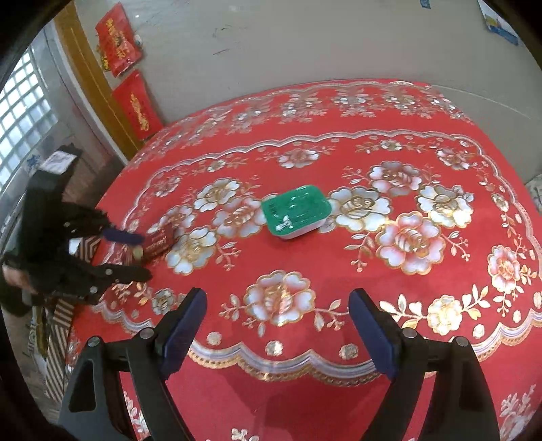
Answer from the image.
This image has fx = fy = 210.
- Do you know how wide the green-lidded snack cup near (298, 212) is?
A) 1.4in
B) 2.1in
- B)
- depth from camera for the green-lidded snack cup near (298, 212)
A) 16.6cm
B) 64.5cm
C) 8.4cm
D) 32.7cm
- A)
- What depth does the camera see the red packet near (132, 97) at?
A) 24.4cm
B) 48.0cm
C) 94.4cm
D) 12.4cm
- B)
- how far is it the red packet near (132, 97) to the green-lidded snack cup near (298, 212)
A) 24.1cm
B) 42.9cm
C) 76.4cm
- C)
